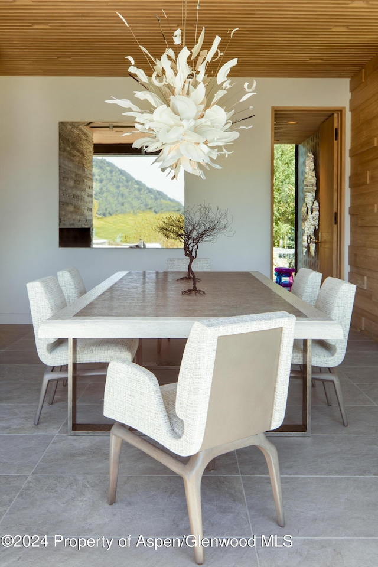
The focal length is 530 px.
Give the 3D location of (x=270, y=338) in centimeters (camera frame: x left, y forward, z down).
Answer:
(-26, 171, 18)

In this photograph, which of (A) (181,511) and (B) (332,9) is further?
(B) (332,9)

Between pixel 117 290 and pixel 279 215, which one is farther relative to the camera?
pixel 279 215

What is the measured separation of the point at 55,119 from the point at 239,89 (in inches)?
82.4

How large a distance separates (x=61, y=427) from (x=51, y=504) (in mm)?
815

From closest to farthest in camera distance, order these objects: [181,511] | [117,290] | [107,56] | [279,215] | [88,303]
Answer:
[181,511], [88,303], [117,290], [107,56], [279,215]

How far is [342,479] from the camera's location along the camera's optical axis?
7.41 ft

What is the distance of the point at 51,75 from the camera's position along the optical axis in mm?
5898

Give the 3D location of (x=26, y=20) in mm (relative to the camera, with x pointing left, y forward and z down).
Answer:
(1324, 4344, -2149)

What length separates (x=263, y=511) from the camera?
200cm

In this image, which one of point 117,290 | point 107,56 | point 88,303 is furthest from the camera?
point 107,56

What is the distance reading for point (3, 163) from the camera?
604 centimetres

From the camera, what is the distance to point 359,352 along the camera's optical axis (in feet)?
15.3

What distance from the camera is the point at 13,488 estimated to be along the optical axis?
7.07 feet

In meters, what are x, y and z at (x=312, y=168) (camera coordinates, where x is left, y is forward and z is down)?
(-1.82, 7.84, -1.69)

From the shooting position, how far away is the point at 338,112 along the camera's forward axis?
5973mm

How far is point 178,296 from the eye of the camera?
9.84ft

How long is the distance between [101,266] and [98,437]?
3.65m

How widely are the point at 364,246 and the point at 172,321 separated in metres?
3.71

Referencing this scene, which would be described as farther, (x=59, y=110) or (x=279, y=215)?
(x=279, y=215)

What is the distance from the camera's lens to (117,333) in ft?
7.37

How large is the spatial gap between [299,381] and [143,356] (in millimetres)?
1331

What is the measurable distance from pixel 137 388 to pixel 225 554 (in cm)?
61
